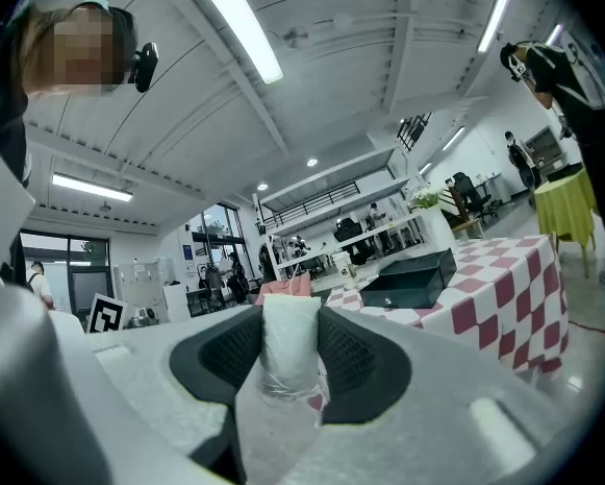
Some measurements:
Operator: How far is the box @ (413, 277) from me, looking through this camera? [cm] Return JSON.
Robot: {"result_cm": 45.4}
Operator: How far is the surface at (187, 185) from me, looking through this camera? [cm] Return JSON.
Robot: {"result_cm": 237.5}
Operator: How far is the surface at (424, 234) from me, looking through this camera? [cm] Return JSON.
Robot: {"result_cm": 186.2}
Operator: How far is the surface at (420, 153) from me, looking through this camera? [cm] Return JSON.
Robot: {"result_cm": 394.9}
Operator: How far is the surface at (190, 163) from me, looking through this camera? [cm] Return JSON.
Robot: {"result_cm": 192.3}
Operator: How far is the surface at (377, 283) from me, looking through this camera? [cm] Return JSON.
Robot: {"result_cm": 56.9}
